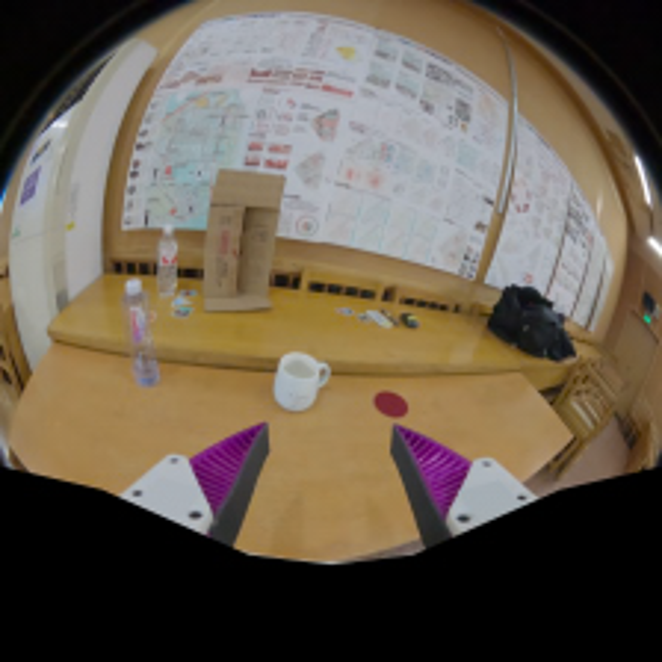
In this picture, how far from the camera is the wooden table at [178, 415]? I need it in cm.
approx. 42.3 cm
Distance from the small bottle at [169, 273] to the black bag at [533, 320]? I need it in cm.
approx. 147.3 cm
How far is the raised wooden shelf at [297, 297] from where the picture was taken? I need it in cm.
approx. 93.1 cm
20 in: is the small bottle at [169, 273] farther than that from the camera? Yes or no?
yes
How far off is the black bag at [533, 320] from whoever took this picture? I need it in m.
approx. 0.929 m
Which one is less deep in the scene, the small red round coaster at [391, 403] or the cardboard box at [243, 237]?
the small red round coaster
